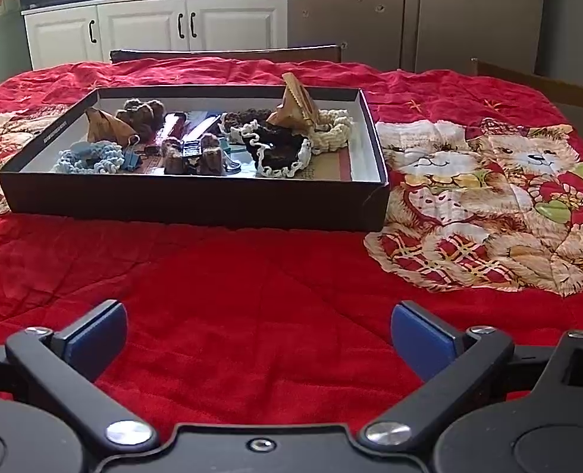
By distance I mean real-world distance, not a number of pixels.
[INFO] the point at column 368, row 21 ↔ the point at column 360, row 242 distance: 1273 millimetres.
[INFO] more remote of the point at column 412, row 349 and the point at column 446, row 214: The point at column 446, row 214.
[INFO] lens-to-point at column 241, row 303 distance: 268 millimetres.
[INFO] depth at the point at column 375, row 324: 253 millimetres.
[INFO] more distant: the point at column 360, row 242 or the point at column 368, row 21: The point at column 368, row 21.
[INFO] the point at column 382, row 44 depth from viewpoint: 1385 millimetres.
